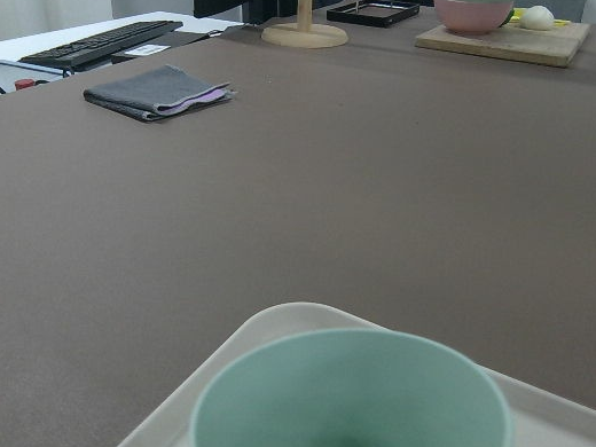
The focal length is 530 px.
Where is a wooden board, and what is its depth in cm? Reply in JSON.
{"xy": [554, 46], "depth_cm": 84.2}
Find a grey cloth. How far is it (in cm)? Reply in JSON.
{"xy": [159, 94], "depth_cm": 58.7}
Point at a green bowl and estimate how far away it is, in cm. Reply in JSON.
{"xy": [360, 387], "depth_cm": 18.5}
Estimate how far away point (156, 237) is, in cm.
35.2
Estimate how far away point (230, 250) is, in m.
0.34
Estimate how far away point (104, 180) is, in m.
0.42
